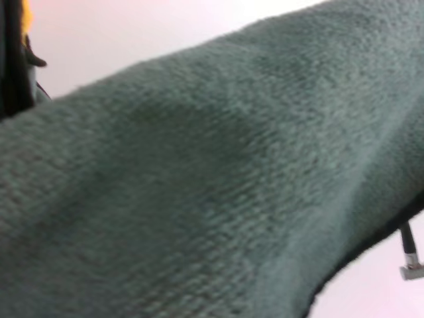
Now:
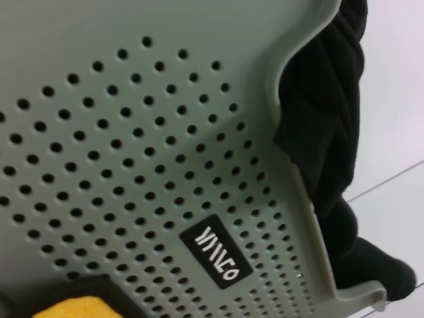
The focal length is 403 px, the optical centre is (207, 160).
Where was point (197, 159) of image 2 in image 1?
out of view
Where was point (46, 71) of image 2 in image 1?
out of view
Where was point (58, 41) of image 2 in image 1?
out of view
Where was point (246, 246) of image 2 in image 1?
out of view
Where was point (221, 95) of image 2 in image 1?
out of view
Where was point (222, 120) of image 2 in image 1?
out of view
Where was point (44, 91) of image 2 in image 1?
out of view
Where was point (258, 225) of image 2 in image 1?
out of view
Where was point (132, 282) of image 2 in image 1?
out of view
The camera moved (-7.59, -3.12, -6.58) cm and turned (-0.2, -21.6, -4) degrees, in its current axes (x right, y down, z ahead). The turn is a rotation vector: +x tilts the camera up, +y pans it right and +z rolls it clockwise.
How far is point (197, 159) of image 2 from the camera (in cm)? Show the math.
Match in image 1: out of view, so can't triangulate
Estimated depth ≈ 17.5 cm
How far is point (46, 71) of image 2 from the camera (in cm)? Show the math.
Match in image 1: out of view, so can't triangulate
Estimated depth ≈ 13.9 cm
